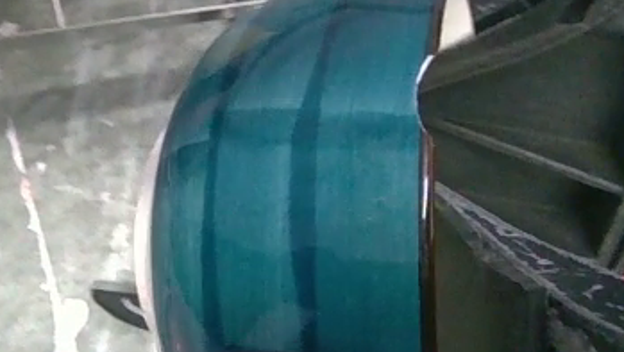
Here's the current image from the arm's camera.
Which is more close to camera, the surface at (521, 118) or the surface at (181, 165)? The surface at (181, 165).
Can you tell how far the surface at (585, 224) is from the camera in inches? 7.8 inches.
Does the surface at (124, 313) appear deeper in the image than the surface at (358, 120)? Yes.
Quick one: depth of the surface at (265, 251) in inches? 4.7 inches.
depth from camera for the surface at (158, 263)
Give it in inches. 5.3 inches.
